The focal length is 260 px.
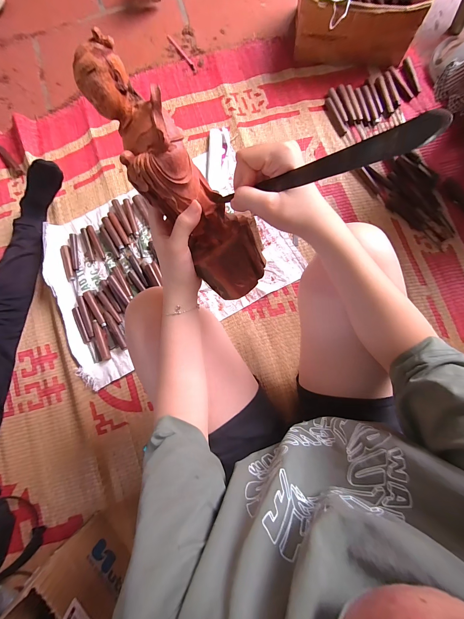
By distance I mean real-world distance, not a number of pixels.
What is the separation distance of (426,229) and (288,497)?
2.483ft

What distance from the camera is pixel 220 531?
0.23 m

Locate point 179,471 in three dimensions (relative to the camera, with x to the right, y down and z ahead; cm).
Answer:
(-5.2, 16.0, 25.3)

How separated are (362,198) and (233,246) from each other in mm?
615

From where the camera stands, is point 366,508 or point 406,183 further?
point 406,183

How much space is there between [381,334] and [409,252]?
542 mm

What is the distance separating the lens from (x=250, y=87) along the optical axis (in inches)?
30.87

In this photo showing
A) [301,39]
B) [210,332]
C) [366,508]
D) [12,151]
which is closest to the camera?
[366,508]

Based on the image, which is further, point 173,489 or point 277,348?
point 277,348

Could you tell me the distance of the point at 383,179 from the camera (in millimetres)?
713

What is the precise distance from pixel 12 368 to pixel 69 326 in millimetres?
190

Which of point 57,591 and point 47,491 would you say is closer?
point 57,591

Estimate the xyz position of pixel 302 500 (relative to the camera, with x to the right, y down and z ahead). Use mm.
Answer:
(74, 200, 268)

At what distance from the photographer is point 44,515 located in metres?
0.65

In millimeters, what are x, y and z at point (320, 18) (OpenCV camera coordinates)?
(227, -742, 650)

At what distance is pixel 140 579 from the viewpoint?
17.3 centimetres

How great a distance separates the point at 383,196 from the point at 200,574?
0.86 m

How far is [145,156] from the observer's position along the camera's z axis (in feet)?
0.77

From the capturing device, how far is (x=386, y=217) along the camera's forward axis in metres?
0.72

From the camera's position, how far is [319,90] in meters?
0.76

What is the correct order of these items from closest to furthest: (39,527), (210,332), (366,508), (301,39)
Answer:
(366,508) → (210,332) → (39,527) → (301,39)

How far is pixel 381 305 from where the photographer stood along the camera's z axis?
10.88 inches

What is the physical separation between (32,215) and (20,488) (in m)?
0.74
